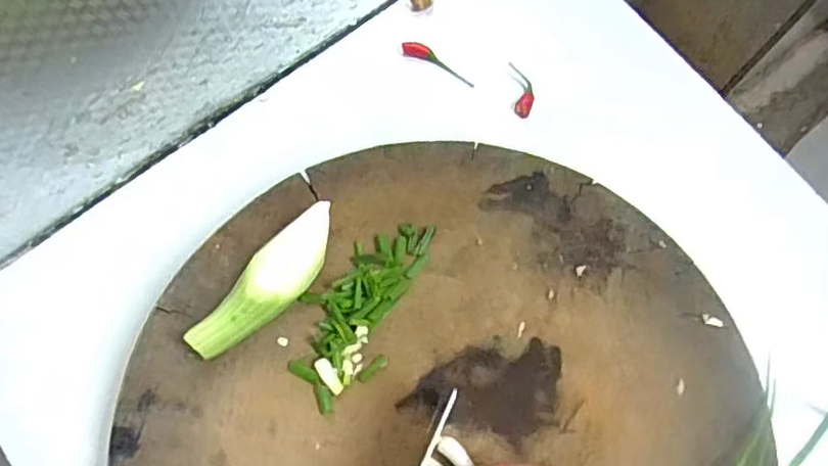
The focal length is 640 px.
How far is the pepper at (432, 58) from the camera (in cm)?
52.4
